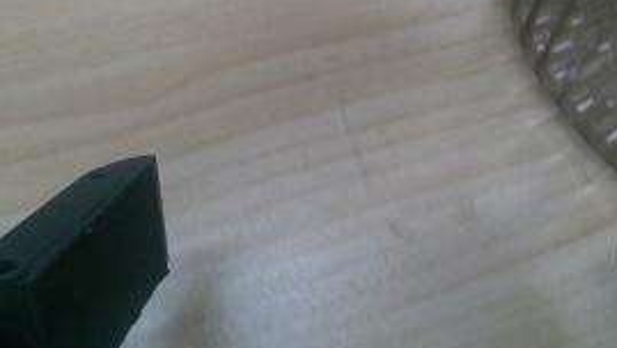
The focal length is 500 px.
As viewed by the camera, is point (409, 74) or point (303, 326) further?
point (409, 74)

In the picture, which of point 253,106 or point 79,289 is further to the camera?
point 253,106

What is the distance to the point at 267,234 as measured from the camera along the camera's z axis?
0.393ft

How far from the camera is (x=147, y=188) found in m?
0.084

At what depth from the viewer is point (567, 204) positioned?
12.1 centimetres

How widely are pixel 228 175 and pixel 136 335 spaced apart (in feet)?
0.135

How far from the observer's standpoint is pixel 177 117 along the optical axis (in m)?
0.133

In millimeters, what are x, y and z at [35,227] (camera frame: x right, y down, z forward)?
(-35, 7, 67)

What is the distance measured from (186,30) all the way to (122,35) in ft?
0.060

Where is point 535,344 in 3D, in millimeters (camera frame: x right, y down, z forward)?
(50, 37, 108)

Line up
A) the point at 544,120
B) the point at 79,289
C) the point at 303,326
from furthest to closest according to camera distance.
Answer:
the point at 544,120 > the point at 303,326 > the point at 79,289

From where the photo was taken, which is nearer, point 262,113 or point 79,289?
point 79,289

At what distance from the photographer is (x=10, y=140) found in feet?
0.430

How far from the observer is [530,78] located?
13.7cm

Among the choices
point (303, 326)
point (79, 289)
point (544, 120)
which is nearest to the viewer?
point (79, 289)

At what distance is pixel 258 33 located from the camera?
14.6 centimetres

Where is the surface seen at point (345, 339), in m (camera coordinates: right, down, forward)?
(0.008, 0.036, 0.110)

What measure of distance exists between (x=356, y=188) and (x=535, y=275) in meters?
0.047

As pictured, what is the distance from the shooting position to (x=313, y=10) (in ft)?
0.491

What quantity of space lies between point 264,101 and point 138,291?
0.067 meters

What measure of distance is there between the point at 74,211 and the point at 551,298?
9.9cm

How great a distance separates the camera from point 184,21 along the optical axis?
14.8 centimetres

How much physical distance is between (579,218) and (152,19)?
130 millimetres
